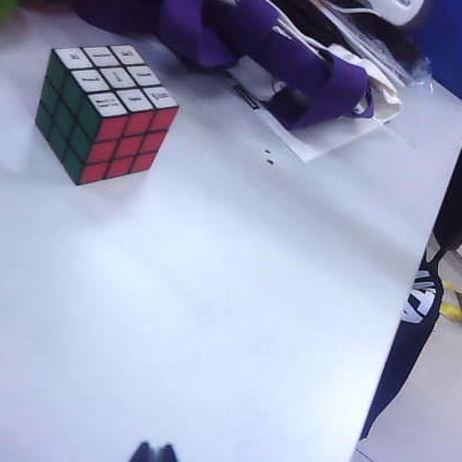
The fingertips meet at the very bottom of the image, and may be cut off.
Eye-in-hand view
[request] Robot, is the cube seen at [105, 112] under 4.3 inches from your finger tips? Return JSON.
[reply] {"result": false}
